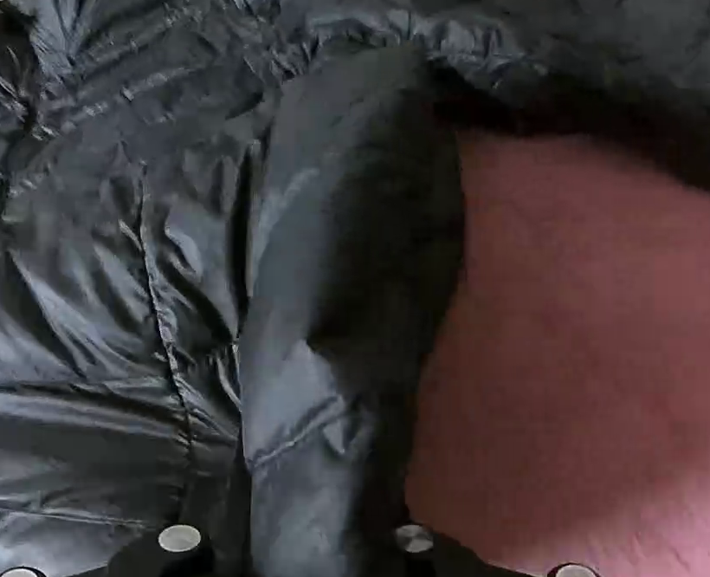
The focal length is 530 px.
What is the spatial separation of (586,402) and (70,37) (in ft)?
1.287

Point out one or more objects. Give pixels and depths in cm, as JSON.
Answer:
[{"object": "pink blanket", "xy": [683, 407], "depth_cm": 12.9}]

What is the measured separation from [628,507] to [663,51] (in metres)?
0.166

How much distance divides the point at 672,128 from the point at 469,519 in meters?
0.152

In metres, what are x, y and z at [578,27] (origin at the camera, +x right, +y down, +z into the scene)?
(0.097, -0.108, 0.193)

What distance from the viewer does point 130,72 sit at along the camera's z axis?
0.279 metres

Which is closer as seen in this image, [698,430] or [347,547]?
[347,547]

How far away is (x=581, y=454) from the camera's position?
0.131 metres

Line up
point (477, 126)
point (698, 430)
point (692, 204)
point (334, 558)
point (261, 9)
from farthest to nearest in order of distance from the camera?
point (261, 9) → point (477, 126) → point (692, 204) → point (698, 430) → point (334, 558)

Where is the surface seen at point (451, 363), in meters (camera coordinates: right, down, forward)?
(0.028, 0.022, 0.154)

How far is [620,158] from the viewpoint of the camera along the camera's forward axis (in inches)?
6.94

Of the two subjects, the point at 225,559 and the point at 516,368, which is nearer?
the point at 225,559

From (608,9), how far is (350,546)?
0.231m

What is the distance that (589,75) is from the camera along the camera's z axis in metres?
0.173

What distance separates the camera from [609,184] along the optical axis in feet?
0.563

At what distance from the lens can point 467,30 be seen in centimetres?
17.8

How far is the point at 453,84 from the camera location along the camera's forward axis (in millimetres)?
189

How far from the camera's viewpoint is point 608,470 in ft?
0.417
